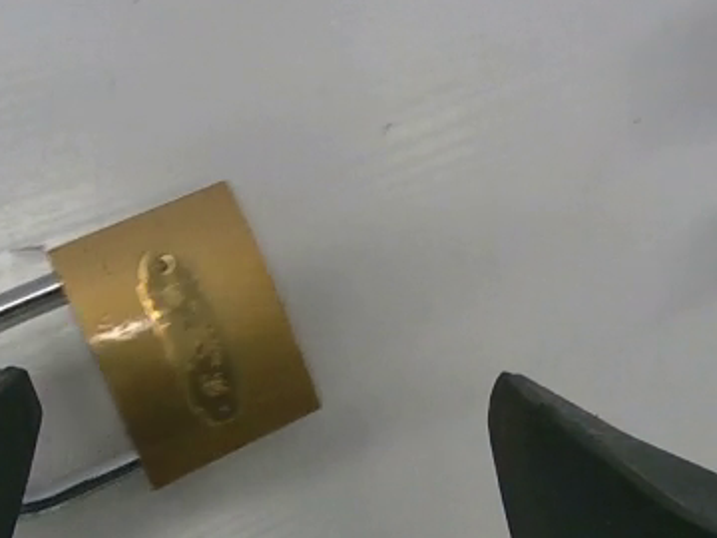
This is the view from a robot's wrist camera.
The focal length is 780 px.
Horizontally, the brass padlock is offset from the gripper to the left.
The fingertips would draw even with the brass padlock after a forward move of 0.043 metres.
